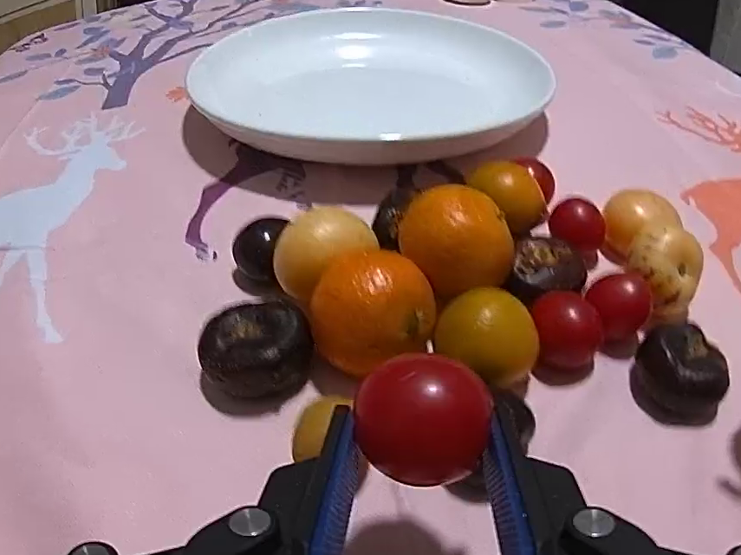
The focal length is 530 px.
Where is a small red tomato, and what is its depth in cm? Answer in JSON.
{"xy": [568, 325], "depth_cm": 19.4}
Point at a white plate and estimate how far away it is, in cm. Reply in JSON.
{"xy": [367, 87], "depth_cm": 37.2}
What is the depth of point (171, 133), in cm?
32.9
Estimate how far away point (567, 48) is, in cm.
49.3
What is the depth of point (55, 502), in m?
0.145
